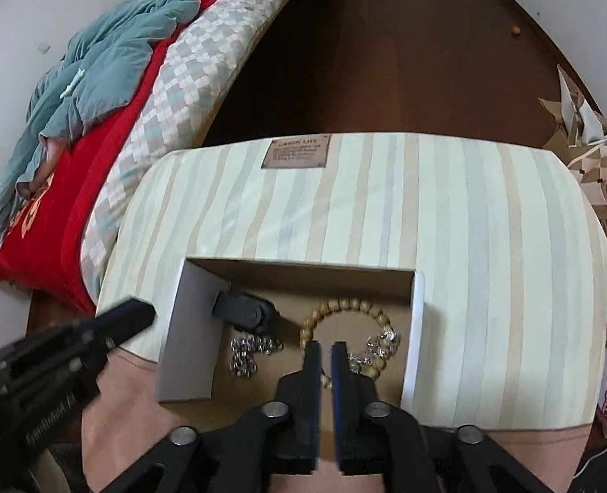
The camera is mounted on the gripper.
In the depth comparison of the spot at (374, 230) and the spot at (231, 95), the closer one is the spot at (374, 230).
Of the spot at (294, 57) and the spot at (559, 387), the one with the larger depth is the spot at (294, 57).
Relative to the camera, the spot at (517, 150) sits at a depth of 0.235 meters.
